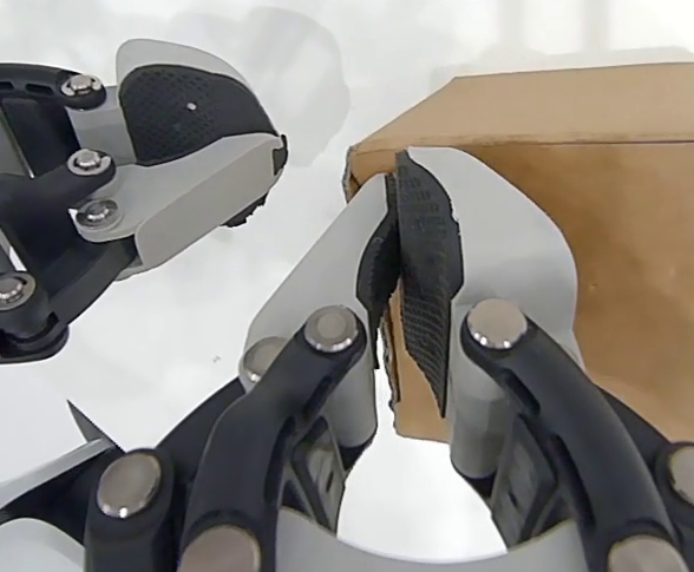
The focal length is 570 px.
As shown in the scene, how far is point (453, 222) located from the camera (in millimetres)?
95

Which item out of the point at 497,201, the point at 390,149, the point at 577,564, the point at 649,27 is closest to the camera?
the point at 577,564

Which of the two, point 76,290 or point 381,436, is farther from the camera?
point 381,436

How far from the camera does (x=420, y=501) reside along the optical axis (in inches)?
12.07

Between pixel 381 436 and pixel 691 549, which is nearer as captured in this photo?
pixel 691 549

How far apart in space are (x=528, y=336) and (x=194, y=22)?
19.7cm

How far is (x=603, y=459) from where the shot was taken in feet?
0.22

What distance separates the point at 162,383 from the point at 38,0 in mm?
204

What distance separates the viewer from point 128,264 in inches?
5.99

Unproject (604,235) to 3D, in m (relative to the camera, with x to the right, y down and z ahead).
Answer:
(0.052, -0.010, 0.112)

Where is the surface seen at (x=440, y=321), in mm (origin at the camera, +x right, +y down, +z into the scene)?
(15, 6, 101)

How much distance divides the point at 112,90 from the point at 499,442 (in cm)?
13.4

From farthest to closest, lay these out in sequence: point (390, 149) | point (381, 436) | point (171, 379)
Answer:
point (171, 379) → point (381, 436) → point (390, 149)

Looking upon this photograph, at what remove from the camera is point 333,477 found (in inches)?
3.67

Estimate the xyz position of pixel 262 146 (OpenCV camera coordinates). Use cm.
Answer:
(-2.5, -3.8, 15.9)

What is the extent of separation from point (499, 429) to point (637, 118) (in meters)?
0.07

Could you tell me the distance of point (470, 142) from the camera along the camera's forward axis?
11.8cm

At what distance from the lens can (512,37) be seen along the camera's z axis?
0.554 ft

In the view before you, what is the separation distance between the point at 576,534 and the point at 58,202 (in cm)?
12.5

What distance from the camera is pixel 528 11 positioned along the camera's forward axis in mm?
162

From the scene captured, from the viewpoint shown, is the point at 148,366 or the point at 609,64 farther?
the point at 148,366

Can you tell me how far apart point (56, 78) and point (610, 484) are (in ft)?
0.51

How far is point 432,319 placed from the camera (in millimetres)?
108
